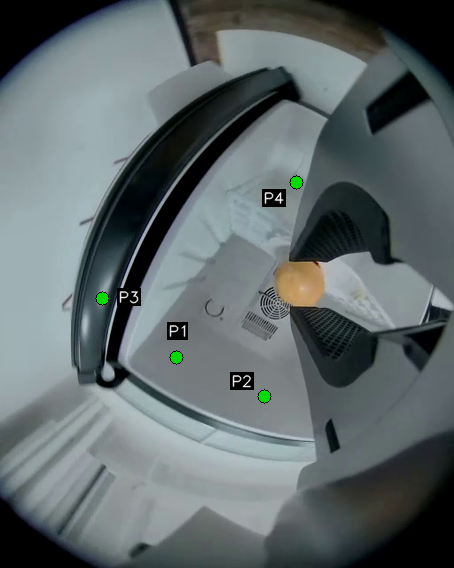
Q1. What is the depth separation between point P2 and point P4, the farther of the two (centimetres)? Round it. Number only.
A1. 4

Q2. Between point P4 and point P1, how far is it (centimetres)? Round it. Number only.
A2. 39

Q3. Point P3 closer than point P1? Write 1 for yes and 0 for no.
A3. 1

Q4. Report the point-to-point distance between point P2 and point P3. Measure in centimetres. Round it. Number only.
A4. 26

